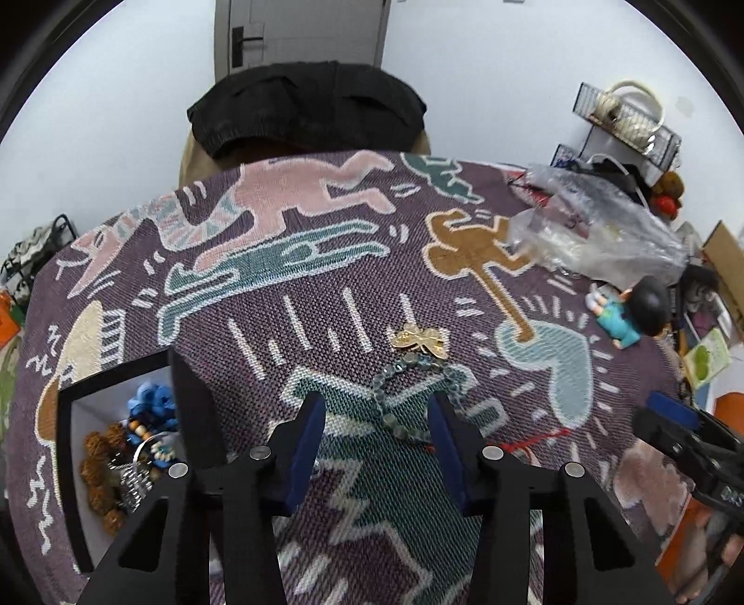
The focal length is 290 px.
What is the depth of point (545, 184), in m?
0.30
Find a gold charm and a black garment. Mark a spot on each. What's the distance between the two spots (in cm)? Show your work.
Gold charm: pixel (427, 339), depth ~ 20.6 cm
Black garment: pixel (331, 105), depth ~ 42.1 cm
Offset across the image ~ 43.8 cm
Depth offset = 42.1 - 20.6 = 21.5 cm
Straight-line distance = sqrt(offset across the image**2 + depth offset**2) = sqrt(43.8**2 + 21.5**2) = 48.8 cm
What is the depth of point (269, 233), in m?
0.27
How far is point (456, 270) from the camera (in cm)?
26.3
